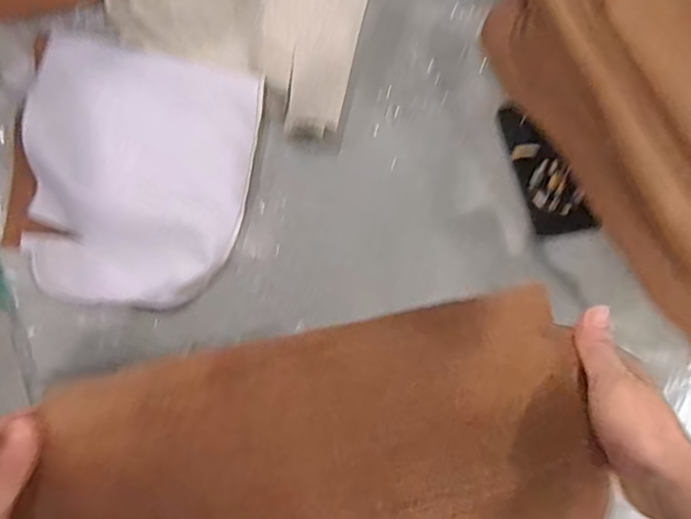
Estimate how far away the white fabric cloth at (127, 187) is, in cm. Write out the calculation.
Endpoints: (141, 50), (141, 308)
True span ≈ 28.3 cm
Span in pixels = 308 − 50 = 258 px
Focal length ≈ 580 px
Depth = focal length × true span / span in pixels = 580 × 28.3 / 258 = 63.6 cm
